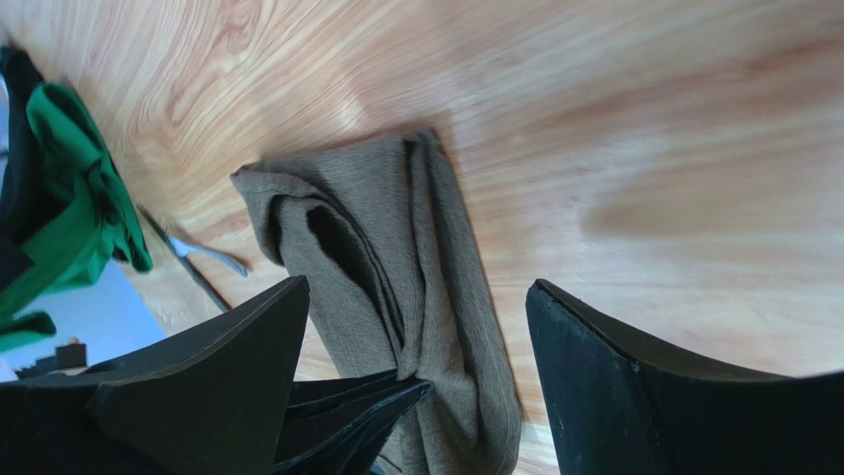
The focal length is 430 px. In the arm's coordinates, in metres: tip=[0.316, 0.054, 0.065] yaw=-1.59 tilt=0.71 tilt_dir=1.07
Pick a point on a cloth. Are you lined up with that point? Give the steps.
Cloth: at (359, 216)
Spot straight below the gripper: (490, 221)
Error right in the picture ≈ -0.077 m
Error up in the picture ≈ -0.022 m
Picture right, in the arm's axes = (cos(yaw), sin(yaw)) = (cos(-1.59), sin(-1.59)) = (-0.019, -1.000)
Picture up, in the arm's axes = (-sin(yaw), cos(yaw)) = (1.000, -0.019)
Move = error right × picture right + error up × picture up = -0.077 × (-0.019, -1.000) + (-0.022) × (1.000, -0.019) = (-0.021, 0.077) m
Goal = tip + move = (0.316, 0.054) + (-0.021, 0.077) = (0.295, 0.131) m
Distance to move = √((-0.021)² + 0.077²) = 0.080 m
Lined up (within 0.02 m)? 0.080 ≥ 0.02, so no
